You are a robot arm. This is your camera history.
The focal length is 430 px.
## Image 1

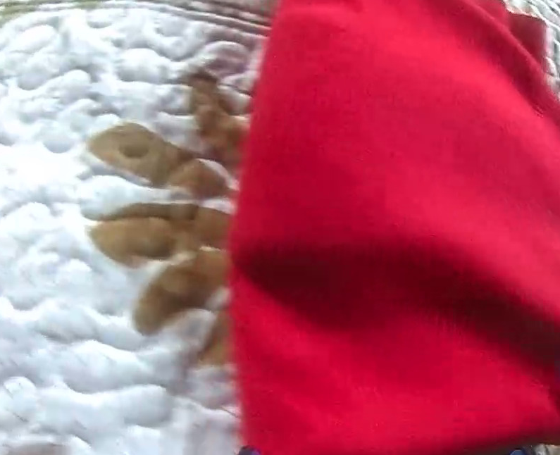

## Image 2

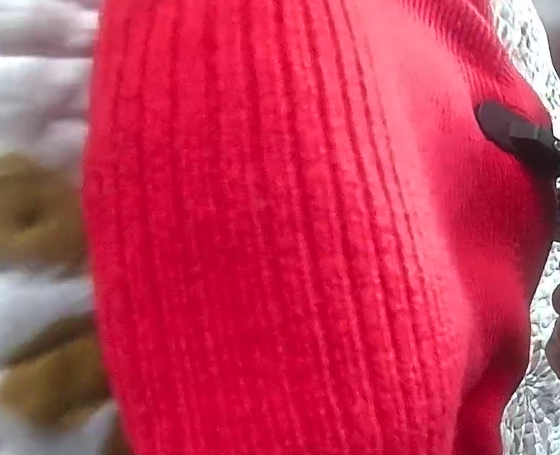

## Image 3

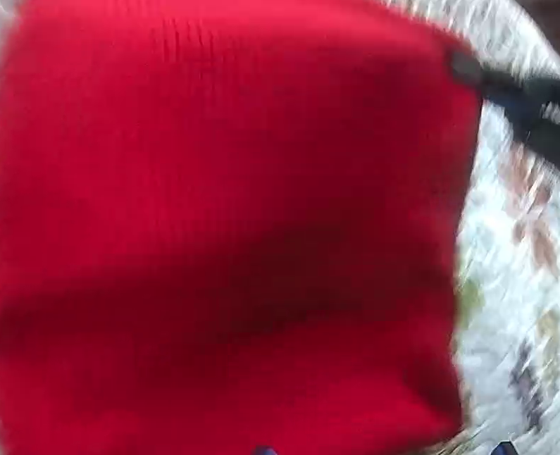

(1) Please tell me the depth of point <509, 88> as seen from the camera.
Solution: ~20.3 centimetres
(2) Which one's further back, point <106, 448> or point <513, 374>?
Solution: point <513, 374>
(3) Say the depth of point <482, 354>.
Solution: ~27.4 centimetres
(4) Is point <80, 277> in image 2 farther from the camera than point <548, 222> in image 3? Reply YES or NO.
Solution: NO
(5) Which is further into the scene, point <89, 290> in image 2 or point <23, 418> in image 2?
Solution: point <89, 290> in image 2
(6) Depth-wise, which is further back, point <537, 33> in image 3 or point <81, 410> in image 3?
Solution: point <537, 33> in image 3
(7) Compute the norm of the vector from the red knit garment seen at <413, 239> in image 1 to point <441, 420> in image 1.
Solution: ~7.5 centimetres
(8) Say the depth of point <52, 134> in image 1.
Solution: ~15.7 centimetres
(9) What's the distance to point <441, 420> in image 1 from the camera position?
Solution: ~15.3 centimetres
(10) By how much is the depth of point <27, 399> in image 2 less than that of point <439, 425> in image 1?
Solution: 6.1 centimetres
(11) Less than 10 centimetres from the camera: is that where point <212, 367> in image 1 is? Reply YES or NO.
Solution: NO
